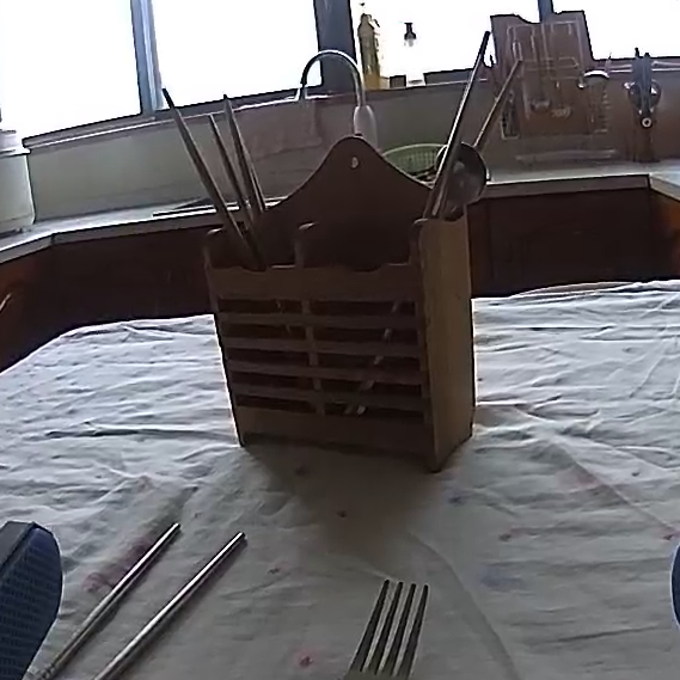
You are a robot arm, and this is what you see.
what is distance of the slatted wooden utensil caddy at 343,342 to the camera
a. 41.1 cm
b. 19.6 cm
a
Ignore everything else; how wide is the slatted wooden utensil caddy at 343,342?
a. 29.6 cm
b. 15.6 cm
b
